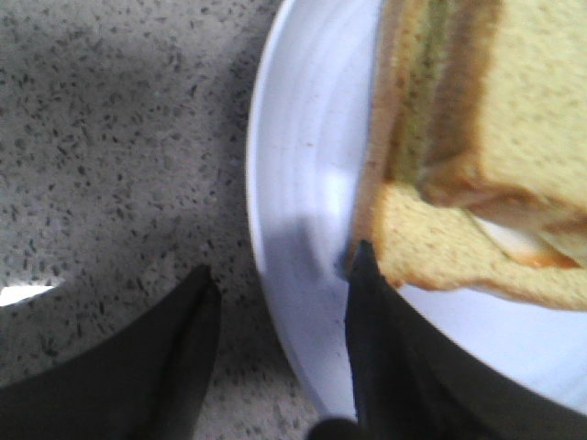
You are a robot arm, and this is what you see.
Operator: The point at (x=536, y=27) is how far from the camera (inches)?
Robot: The camera sees the point at (x=536, y=27) at a depth of 4.8in.
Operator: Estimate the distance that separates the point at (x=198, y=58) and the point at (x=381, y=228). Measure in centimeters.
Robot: The distance from the point at (x=198, y=58) to the point at (x=381, y=228) is 8.2cm.
